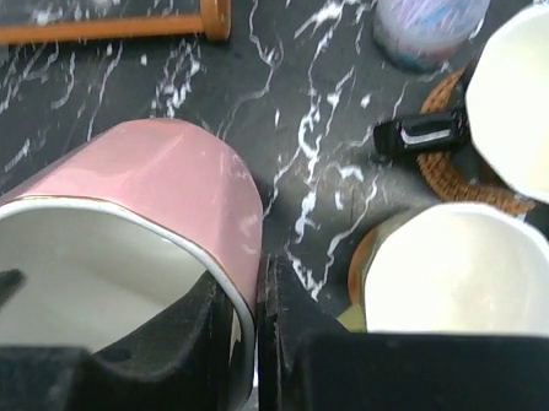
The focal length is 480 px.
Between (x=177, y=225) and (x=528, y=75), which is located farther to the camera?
(x=528, y=75)

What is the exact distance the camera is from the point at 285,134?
0.325 m

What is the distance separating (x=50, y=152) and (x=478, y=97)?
0.934 ft

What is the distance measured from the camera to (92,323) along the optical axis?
16.4cm

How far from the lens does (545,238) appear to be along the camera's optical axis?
305 mm

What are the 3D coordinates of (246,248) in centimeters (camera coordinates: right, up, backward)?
(-0.8, -1.2, -13.1)

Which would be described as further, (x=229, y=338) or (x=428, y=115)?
(x=428, y=115)

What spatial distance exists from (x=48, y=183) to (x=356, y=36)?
0.853 ft

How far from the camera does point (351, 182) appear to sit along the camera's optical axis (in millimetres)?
320

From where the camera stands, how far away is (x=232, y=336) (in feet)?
0.388

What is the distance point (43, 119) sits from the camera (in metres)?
0.345

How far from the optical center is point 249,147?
0.328 m

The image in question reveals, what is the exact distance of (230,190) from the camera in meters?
0.150

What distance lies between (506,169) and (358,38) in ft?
0.535

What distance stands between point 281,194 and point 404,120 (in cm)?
12.9

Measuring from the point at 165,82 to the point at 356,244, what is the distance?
6.76 inches

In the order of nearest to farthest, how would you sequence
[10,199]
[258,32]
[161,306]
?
1. [10,199]
2. [161,306]
3. [258,32]

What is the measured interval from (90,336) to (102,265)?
0.080 ft

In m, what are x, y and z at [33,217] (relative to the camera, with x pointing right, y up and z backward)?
(-0.070, -0.004, -0.140)

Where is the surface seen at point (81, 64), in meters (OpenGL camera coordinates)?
(-0.137, 0.100, -0.342)

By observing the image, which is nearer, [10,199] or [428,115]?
[10,199]

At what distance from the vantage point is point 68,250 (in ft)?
0.523

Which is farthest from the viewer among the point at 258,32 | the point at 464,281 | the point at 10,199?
the point at 258,32
